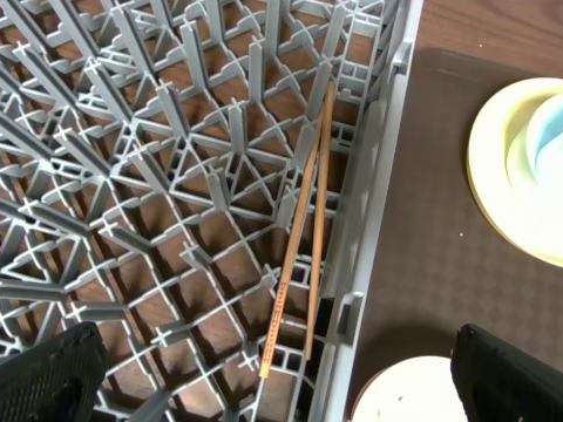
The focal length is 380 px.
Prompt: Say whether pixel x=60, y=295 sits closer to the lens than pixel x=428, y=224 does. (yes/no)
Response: yes

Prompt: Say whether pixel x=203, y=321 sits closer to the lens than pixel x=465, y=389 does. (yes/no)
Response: no

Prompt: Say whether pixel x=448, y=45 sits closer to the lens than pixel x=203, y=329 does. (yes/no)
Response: no

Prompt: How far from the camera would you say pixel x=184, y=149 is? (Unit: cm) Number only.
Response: 33.9

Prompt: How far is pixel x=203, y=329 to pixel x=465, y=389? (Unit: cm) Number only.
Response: 25.3

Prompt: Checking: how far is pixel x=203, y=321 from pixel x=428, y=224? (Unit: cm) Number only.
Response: 21.5

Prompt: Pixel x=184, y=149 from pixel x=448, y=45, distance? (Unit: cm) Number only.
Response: 29.3

